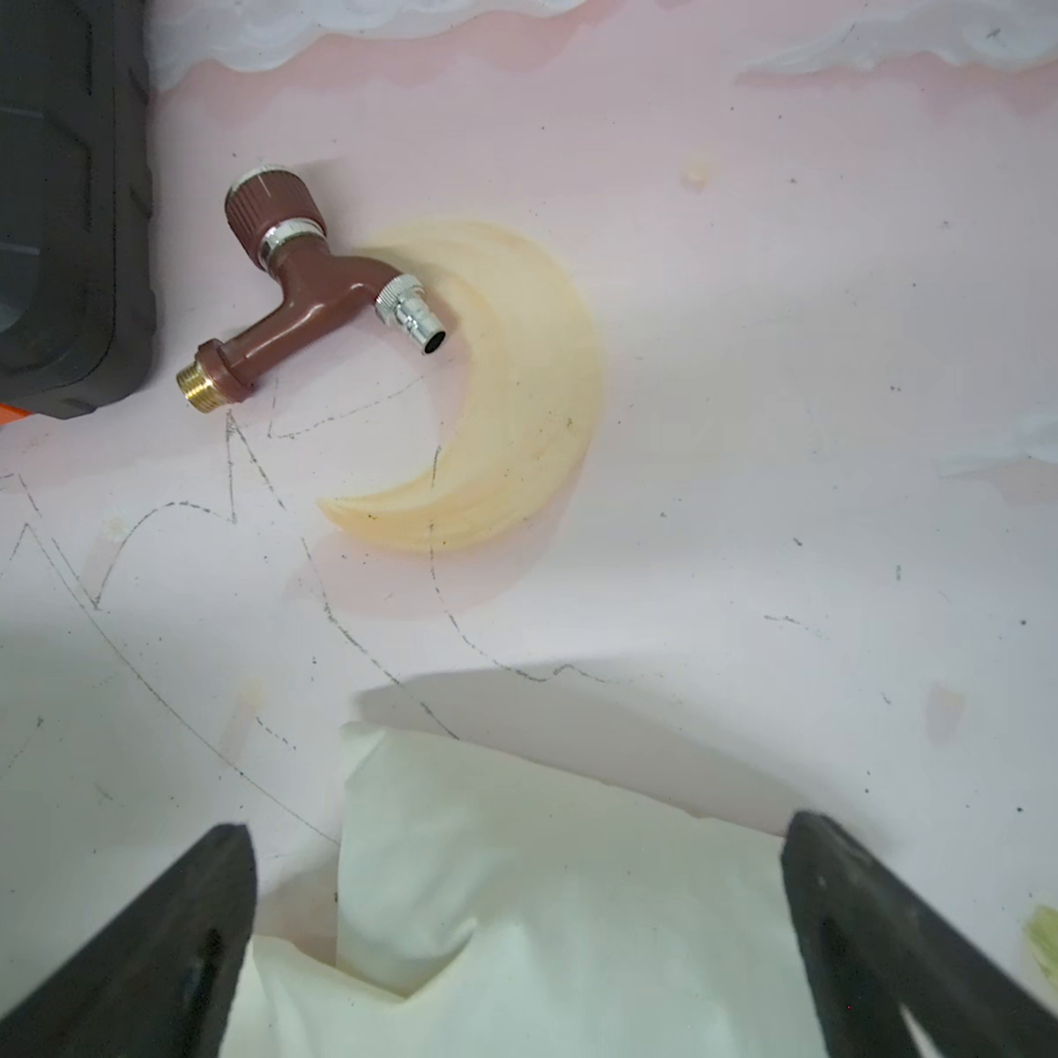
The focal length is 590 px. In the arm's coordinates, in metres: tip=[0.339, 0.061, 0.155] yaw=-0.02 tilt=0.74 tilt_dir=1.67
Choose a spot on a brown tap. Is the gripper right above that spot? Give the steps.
Brown tap: at (316, 283)
Where the gripper would land: (559, 761)
Offset right in the image ≈ -0.103 m
Offset up in the image ≈ 0.186 m
Image right, in the arm's axes = (cos(yaw), sin(yaw)) = (cos(-0.02), sin(-0.02)) = (1.000, -0.020)
Image up, in the arm's axes = (-sin(yaw), cos(yaw)) = (0.020, 1.000)
Move = offset right × image right + offset up × image up = -0.103 × (1.000, -0.020) + 0.186 × (0.020, 1.000) = (-0.099, 0.188) m
New position = tip + move = (0.339, 0.061) + (-0.099, 0.188) = (0.240, 0.249) m
Length of the move = √((-0.099)² + 0.188²) = 0.212 m
Lined up (within 0.02 m)? 0.212 ≥ 0.02, so no
